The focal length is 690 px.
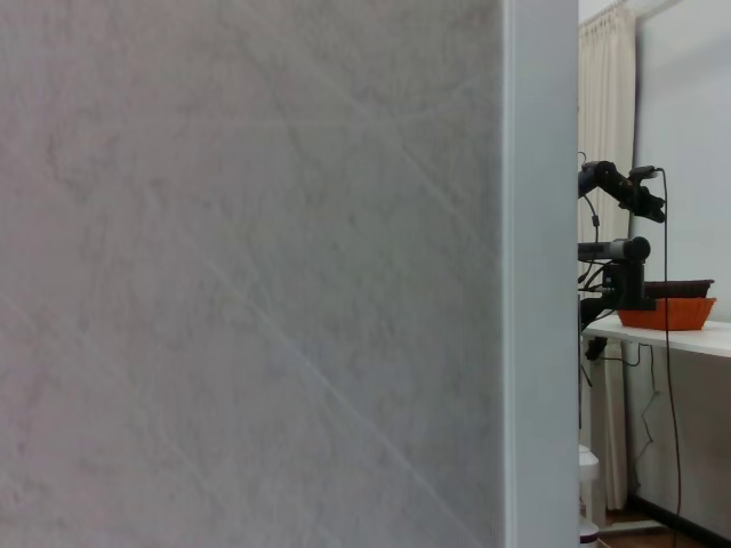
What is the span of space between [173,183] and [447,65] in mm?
210

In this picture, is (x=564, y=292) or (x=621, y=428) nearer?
(x=564, y=292)

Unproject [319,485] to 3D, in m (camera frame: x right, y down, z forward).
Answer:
(-0.038, 0.147, 0.486)

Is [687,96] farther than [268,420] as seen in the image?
Yes

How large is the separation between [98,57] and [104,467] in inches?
10.36

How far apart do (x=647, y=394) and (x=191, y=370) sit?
260.0 cm

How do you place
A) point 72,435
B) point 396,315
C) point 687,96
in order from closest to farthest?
point 72,435, point 396,315, point 687,96

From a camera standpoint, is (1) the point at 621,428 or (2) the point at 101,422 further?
(1) the point at 621,428

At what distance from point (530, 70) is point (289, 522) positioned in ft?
1.205

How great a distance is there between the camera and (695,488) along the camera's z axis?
2495 millimetres

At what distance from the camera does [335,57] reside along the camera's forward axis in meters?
0.480

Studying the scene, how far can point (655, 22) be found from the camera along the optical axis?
8.635ft

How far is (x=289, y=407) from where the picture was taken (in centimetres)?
47.6

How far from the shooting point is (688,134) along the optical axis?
2471 millimetres

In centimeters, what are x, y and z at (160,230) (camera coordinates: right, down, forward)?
(-13.8, -3.0, 45.2)

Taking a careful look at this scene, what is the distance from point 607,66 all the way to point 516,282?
8.231ft

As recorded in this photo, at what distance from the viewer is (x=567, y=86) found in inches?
20.48

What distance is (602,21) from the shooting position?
2773mm

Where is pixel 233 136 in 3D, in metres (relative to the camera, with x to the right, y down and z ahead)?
(-0.093, -0.093, 0.464)

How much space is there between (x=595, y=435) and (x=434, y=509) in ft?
8.247

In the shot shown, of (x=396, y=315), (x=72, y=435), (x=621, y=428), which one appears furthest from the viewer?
(x=621, y=428)

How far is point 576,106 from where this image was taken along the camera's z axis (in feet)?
1.719

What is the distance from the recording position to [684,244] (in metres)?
2.478
